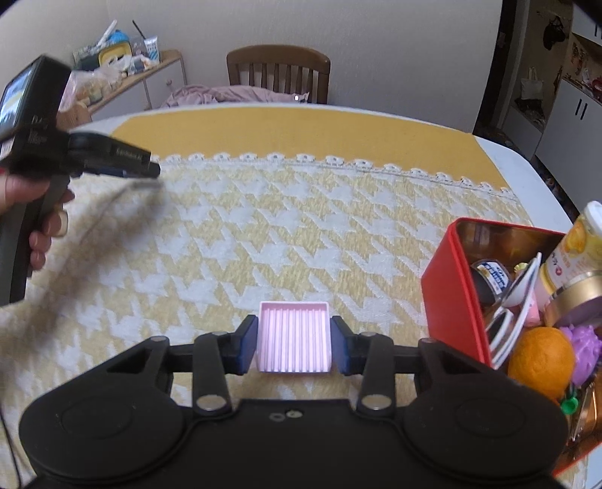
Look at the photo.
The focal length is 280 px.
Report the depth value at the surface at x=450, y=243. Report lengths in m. 0.165 m from the camera.
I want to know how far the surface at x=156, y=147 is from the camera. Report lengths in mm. That's 365 mm.
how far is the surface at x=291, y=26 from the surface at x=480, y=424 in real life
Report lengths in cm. I'd say 117.2 cm.
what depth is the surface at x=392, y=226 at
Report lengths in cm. The surface at x=392, y=226 sits about 25.4 cm away.
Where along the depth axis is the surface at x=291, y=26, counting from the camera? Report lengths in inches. About 31.1 in.
